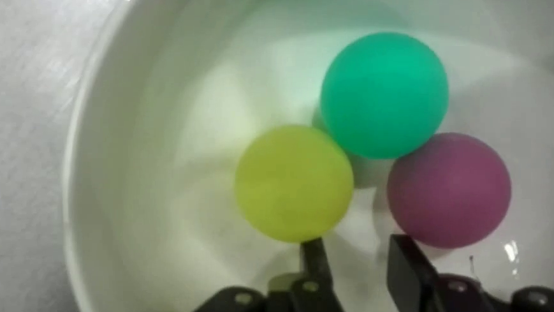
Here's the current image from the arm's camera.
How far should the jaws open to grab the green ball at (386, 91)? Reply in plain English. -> Close to 3.6cm.
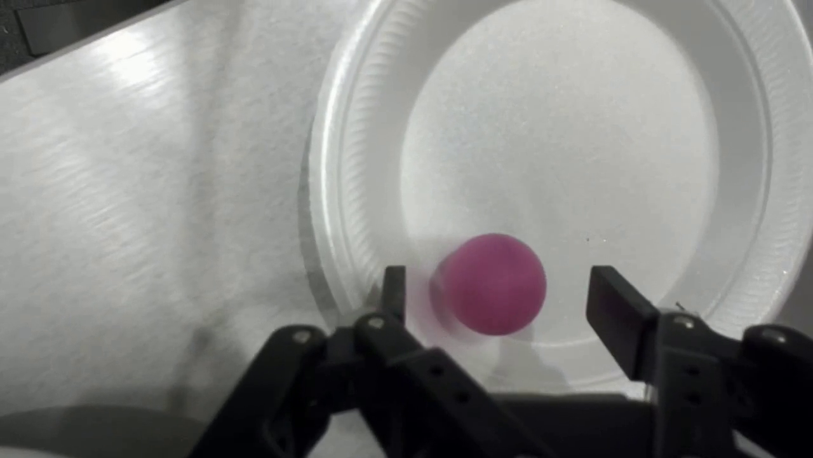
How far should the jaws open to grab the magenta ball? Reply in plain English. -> Close to 3.8cm.
